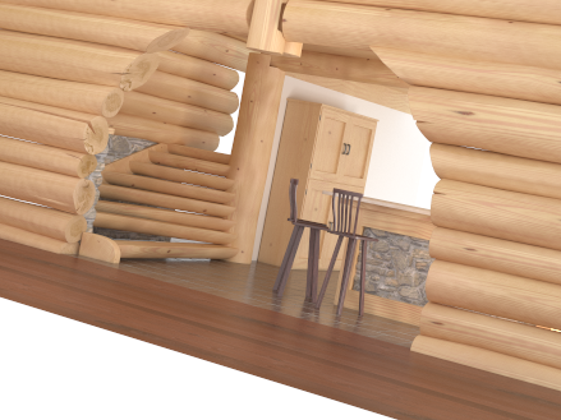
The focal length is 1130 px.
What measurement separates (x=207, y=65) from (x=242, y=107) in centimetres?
127

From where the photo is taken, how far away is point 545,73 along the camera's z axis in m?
10.2

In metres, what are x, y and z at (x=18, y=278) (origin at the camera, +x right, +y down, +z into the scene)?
(-2.39, 0.63, 10.43)

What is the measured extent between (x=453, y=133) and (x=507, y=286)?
4.96ft

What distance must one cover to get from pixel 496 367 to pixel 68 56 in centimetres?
620

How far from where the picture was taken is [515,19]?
10463mm

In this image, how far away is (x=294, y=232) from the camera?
43.6 ft

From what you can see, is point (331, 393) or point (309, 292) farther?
point (309, 292)

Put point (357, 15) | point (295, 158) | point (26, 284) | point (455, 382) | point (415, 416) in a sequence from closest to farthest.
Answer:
point (415, 416) → point (455, 382) → point (26, 284) → point (357, 15) → point (295, 158)

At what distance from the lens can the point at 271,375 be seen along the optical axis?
8.08 meters

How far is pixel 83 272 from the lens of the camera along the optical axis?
11.7m

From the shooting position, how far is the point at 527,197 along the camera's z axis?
33.5 ft

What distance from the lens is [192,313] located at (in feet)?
33.8

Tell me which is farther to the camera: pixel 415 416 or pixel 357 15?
pixel 357 15

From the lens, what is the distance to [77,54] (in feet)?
43.0

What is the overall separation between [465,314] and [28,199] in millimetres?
5576

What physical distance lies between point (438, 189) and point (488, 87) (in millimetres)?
1058

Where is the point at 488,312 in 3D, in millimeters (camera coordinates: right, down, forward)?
(1903, 932, 10364)

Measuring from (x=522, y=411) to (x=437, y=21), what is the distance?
3999mm

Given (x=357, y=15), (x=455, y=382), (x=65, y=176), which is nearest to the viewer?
(x=455, y=382)

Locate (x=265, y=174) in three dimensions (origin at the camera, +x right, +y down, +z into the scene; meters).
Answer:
(-0.21, -0.50, 15.82)

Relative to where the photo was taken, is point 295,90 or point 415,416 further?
point 295,90

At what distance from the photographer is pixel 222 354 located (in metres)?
8.57
